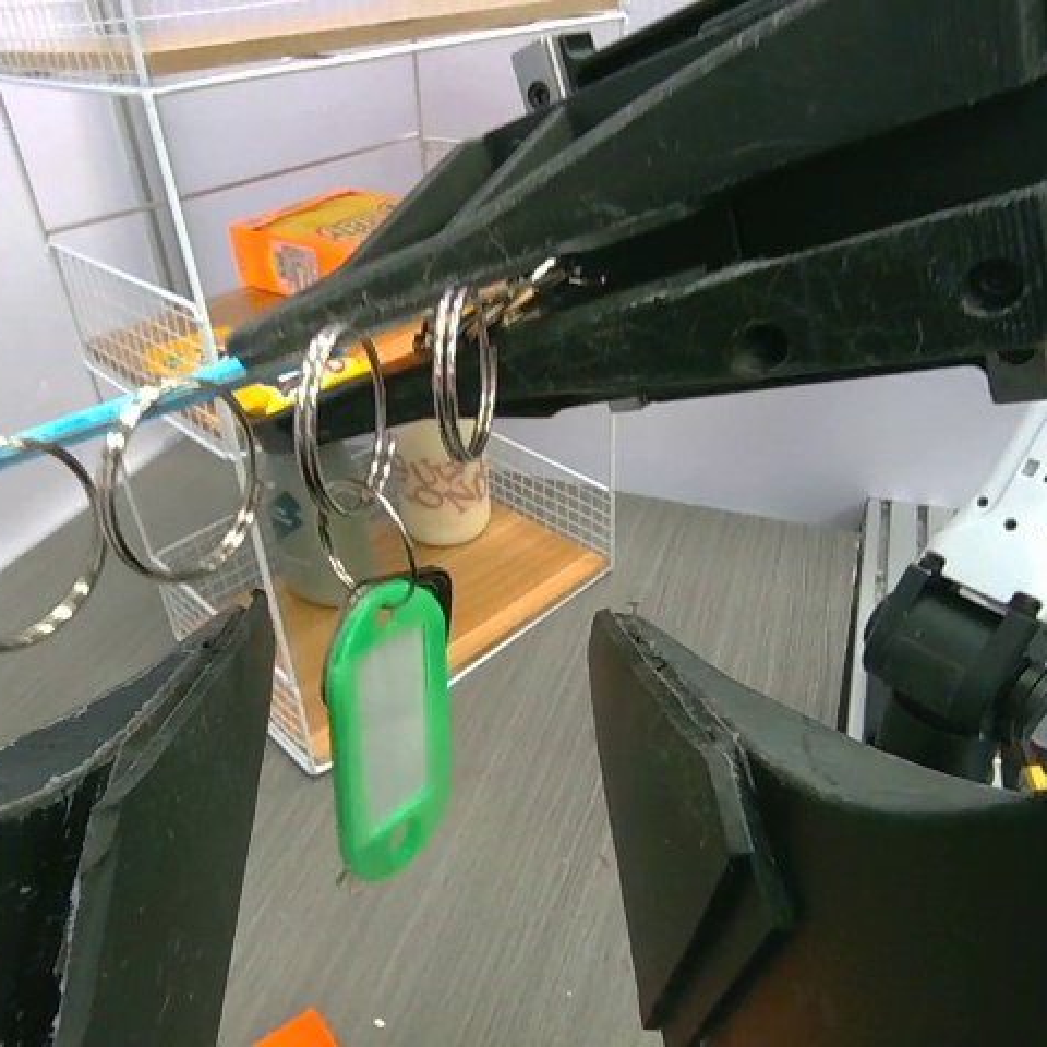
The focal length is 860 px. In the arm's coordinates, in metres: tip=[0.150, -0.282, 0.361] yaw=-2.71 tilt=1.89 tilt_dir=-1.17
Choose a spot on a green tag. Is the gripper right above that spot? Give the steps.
Green tag: at (387, 709)
Where the gripper would land: below the picture
Error right in the picture ≈ -0.006 m
Error up in the picture ≈ -0.026 m, after correcting for the viewing angle (in raw pixels, the point is above the landing spot)
Picture right, in the arm's axes = (cos(yaw), sin(yaw)) = (cos(-2.71), sin(-2.71)) = (-0.908, -0.418)
Picture up, in the arm's axes = (-sin(yaw), cos(yaw)) = (0.418, -0.908)
Move = error right · picture right + error up · picture up = -0.006 · (-0.908, -0.418) + (-0.026) · (0.418, -0.908) = (-0.005, 0.026) m
New position = tip + move = (0.150, -0.282) + (-0.005, 0.026) = (0.145, -0.256) m
Distance to move = √((-0.005)² + 0.026²) = 0.026 m
Lined up (within 0.02 m)? 0.026 ≥ 0.02, so no
